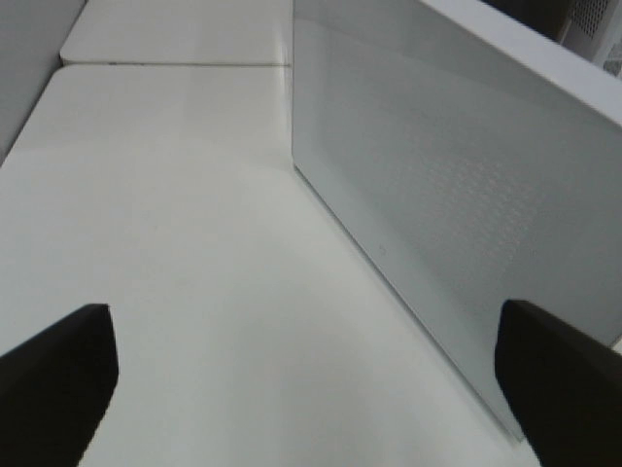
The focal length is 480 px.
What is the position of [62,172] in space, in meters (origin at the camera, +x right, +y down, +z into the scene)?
(-0.278, -0.045, 0.545)

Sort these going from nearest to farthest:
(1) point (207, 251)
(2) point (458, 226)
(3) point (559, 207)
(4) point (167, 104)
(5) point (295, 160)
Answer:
(3) point (559, 207) → (2) point (458, 226) → (1) point (207, 251) → (5) point (295, 160) → (4) point (167, 104)

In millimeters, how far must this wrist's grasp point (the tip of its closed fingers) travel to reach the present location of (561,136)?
176

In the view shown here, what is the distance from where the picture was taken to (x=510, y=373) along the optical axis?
0.377 ft

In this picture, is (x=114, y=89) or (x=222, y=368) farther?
(x=114, y=89)

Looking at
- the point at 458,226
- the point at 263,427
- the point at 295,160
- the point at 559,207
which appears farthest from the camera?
the point at 295,160

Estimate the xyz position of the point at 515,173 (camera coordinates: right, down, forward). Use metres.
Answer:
(0.113, -0.021, 0.264)

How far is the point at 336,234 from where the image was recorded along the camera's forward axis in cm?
48.6

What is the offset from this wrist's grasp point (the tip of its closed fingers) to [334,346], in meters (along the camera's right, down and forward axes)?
(0.022, 0.081, 0.282)

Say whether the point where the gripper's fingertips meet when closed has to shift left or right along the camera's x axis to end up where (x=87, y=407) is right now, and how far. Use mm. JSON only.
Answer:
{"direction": "left", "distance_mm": 48}

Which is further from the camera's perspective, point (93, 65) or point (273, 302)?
point (93, 65)

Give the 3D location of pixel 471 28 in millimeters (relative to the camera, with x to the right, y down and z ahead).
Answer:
(87, -98, 259)

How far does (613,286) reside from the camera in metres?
0.233

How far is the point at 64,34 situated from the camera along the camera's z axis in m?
0.738

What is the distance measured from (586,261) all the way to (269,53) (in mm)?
586

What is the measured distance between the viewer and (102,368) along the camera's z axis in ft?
0.368

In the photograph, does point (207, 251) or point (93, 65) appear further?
point (93, 65)

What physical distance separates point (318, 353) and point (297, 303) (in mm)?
51

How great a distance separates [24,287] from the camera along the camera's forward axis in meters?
0.440

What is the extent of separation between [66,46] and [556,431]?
81.4cm

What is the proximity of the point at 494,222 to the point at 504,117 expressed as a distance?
0.218ft

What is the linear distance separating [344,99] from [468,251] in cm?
16.3

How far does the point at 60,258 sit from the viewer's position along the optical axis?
1.520ft

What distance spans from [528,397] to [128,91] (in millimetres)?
653

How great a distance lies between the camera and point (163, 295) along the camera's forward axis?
1.431 feet

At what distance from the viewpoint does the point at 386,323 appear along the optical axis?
0.418 metres

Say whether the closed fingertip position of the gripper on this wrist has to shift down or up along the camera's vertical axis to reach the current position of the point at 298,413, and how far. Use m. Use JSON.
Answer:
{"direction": "down", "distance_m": 0.121}
